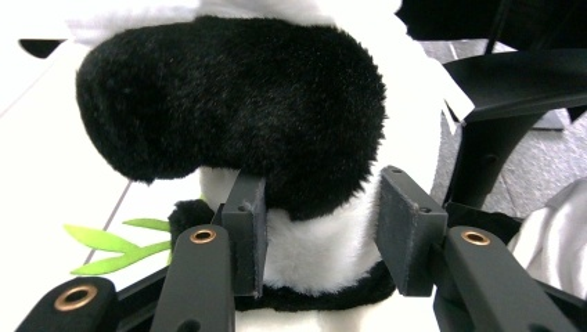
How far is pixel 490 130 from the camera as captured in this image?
390 mm

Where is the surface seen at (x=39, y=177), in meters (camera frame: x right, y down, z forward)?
(-0.182, 0.008, 0.214)

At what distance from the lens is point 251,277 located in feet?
0.247

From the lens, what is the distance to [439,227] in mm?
66

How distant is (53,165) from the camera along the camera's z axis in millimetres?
223

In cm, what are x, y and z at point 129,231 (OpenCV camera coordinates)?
(-15.9, 6.3, 29.0)

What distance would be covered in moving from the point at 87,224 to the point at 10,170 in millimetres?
88

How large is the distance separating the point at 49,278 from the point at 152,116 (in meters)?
0.239

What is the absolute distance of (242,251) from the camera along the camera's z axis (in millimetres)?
74

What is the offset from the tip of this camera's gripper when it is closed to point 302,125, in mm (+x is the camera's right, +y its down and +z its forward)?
(-7, -19, -30)

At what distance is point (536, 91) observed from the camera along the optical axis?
0.330 m

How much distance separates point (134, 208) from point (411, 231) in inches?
12.01

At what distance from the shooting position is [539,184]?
105.1cm

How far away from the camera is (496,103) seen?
324 mm

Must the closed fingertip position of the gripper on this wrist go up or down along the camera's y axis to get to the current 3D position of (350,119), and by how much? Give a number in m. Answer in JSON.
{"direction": "up", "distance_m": 0.021}

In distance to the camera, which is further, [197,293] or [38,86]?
[38,86]

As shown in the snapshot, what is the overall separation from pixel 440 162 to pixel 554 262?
915 millimetres

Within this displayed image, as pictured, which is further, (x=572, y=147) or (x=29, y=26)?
(x=572, y=147)

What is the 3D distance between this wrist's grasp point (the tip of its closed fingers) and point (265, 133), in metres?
0.040

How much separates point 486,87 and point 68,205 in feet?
1.406

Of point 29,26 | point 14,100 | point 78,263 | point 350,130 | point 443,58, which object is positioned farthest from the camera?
point 443,58

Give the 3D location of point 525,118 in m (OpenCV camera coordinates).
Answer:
(0.287, -0.059, 0.369)

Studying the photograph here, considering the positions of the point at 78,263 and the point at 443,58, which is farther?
the point at 443,58

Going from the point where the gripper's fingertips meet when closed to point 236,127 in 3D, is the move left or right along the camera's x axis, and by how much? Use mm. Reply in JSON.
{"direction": "left", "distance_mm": 25}

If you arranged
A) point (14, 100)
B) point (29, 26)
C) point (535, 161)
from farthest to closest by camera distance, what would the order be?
point (535, 161), point (29, 26), point (14, 100)

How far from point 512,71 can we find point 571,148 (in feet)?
3.672

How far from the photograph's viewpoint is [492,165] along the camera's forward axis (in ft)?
1.470
